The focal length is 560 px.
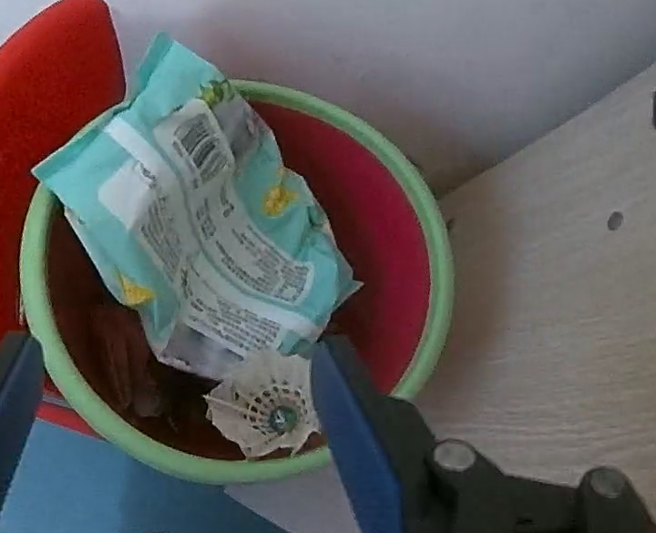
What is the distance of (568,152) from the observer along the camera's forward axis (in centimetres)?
38.9

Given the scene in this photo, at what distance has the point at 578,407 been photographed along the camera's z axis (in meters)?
0.301

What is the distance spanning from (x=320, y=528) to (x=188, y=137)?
374 millimetres

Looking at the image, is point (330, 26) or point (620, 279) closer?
point (620, 279)

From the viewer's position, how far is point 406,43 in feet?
1.316

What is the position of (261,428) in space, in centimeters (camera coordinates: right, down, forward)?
(-3.5, 9.3, 31.0)

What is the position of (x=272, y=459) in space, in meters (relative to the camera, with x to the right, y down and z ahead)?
(-0.026, 0.108, 0.300)

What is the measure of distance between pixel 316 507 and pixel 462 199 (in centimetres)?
31.6

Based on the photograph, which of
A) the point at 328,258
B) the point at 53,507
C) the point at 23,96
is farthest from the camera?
the point at 53,507

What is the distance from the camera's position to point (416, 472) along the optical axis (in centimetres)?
8.3

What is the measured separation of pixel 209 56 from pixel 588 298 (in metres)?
0.367

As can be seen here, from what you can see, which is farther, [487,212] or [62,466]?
[62,466]

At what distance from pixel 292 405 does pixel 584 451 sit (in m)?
0.174

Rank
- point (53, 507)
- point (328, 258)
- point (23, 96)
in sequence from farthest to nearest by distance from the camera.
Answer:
point (53, 507), point (328, 258), point (23, 96)

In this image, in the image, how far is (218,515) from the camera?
2.472 ft

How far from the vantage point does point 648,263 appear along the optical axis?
11.43 inches

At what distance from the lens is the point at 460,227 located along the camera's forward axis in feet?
1.625

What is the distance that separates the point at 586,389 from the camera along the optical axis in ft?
0.988

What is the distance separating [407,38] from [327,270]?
18.4 centimetres

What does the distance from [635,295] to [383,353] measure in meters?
0.168

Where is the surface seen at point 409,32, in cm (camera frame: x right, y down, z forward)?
(6.8, -16.9, 38.9)

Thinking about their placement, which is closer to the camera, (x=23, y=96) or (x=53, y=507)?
(x=23, y=96)

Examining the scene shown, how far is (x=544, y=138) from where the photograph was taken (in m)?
0.420
